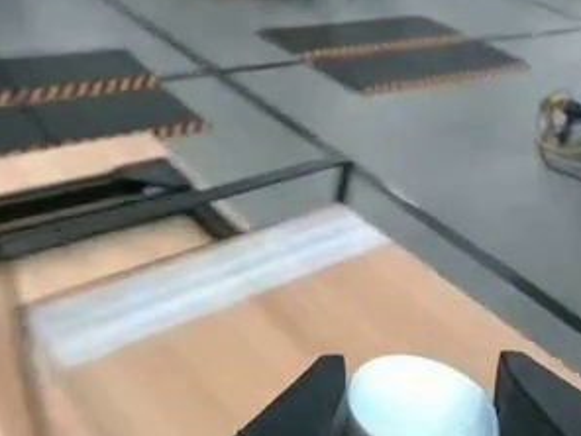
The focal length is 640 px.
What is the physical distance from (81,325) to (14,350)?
0.219m

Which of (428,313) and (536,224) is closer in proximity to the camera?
(428,313)

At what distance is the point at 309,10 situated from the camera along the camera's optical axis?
13.934ft

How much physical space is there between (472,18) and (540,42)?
544 mm

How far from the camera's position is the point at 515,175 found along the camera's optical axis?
2.619 m

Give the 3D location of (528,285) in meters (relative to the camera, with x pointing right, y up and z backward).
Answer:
(0.765, -0.216, -1.952)

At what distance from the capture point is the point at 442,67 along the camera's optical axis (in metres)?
3.653

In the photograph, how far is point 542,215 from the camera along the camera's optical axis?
7.701 feet

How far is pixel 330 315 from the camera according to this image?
30.7 centimetres

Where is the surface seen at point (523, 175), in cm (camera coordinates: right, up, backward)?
(98.9, 17.9, -262.5)

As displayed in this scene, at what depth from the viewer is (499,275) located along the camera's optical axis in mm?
1997

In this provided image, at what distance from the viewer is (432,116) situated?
10.041ft

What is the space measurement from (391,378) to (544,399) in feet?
0.091

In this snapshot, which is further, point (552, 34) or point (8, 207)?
point (552, 34)

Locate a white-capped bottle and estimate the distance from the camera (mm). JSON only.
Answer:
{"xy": [415, 433], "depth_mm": 92}

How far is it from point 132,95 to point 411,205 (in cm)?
138.1

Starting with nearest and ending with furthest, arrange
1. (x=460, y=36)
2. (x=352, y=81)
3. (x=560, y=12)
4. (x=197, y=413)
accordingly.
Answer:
1. (x=197, y=413)
2. (x=352, y=81)
3. (x=460, y=36)
4. (x=560, y=12)

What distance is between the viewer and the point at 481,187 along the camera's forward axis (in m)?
2.503
